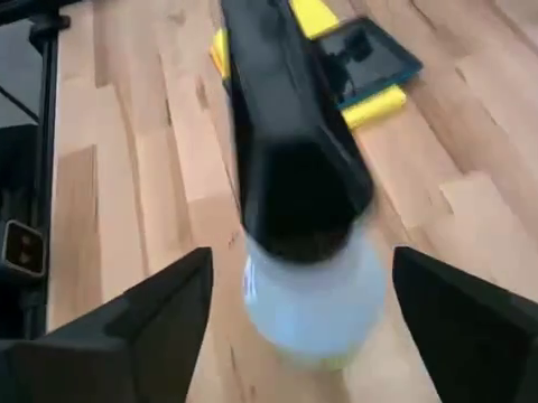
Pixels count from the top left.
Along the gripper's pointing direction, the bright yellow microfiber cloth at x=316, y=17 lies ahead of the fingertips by 38.8cm.
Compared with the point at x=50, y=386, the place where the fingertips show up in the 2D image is higher.
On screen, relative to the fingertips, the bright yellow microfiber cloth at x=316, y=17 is higher.
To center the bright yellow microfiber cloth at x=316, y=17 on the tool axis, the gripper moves 3.9cm to the right and 11.2cm up.
